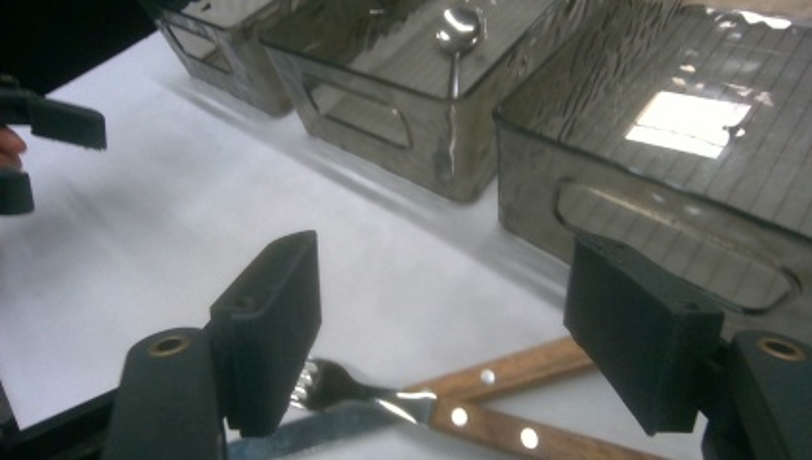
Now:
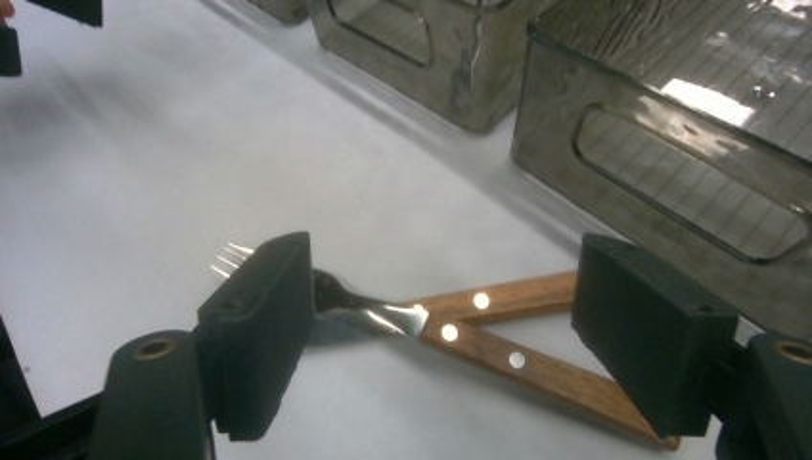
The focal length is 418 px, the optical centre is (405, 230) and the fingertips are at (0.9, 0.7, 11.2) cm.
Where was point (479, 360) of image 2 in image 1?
[492, 443]
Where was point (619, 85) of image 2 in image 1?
[584, 162]
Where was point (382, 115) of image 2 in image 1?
[372, 195]
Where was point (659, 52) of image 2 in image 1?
[625, 104]
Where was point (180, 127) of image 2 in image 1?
[186, 228]
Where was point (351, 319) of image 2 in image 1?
[363, 408]
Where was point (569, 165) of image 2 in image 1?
[555, 229]
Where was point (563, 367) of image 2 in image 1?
[577, 439]
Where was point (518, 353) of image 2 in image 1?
[529, 430]
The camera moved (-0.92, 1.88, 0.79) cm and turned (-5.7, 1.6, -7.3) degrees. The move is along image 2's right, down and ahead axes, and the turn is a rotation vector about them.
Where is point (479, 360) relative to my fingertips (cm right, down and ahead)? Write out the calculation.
Same point in image 1: (492, 443)
Lens distortion: small
With the camera's turn undone = (492, 443) rotated by (5.7, -1.6, 7.3) degrees = (453, 400)
Parallax in y = 400 − 360 = 40 px
Pixels from centre = 400 − 230 = 170 px
Depth = (focal length × move down − pixels from centre × move ahead) ÷ parallax = (418 × 1.88 − 170 × 0.79) ÷ 40 = (785.84 − 134.3) ÷ 40 = 651.54 ÷ 40 = 16.3 cm
Right of the camera = (x − centre x) × depth ÷ focal length = (479 − 405) × 16.3 ÷ 418 = 2.9 cm
Down from the camera = (y − centre y) × depth ÷ focal length = (360 − 230) × 16.3 ÷ 418 = 5.1 cm
Offset = (right, down, depth) − fingertips = (2.9, 5.1, 16.3) − (0.9, 0.7, 11.2) = (2.0, 4.4, 5.1) cm
Between the fingers? no
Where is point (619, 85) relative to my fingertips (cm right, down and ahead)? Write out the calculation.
Same point in image 1: (584, 162)
Lens distortion: small
With the camera's turn undone = (584, 162) rotated by (5.7, -1.6, 7.3) degrees = (583, 143)
Parallax in y = 143 − 85 = 58 px
Pixels from centre = 143 − 230 = -87 px
Depth = (focal length × move down − pixels from centre × move ahead) ÷ parallax = (418 × 1.88 − (-87) × 0.79) ÷ 58 = (785.84 − (-68.73)) ÷ 58 = 854.57 ÷ 58 = 14.7 cm
Right of the camera = (x − centre x) × depth ÷ focal length = (619 − 405) × 14.7 ÷ 418 = 7.5 cm
Down from the camera = (y − centre y) × depth ÷ focal length = (85 − 230) × 14.7 ÷ 418 = -5.1 cm
Offset = (right, down, depth) − fingertips = (7.5, -5.1, 14.7) − (0.9, 0.7, 11.2) = (6.6, -5.8, 3.5) cm
Between the fingers? no
